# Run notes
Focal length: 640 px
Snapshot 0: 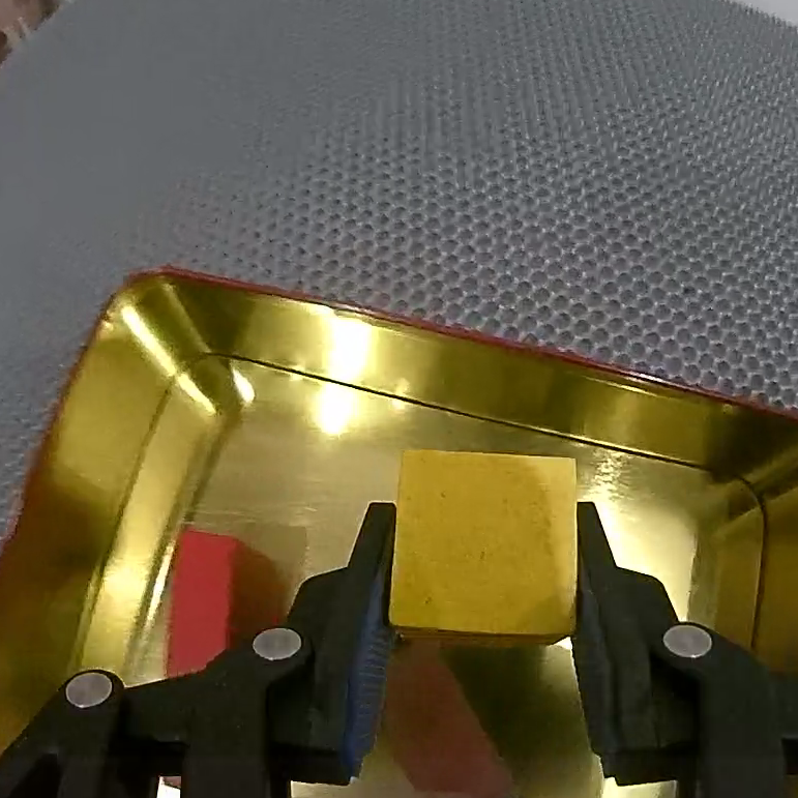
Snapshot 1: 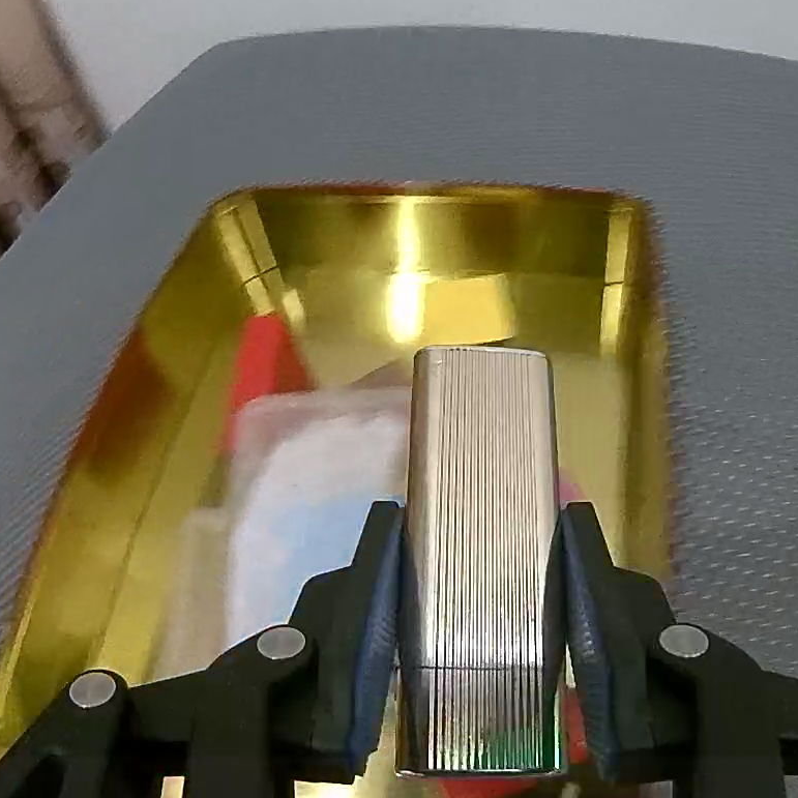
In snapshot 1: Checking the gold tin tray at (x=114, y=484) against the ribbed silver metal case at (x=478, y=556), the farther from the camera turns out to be the gold tin tray.
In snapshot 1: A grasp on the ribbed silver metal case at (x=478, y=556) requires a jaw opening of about 2.7 centimetres.
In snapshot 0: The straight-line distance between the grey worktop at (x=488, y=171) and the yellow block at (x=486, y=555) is 14.9 centimetres.
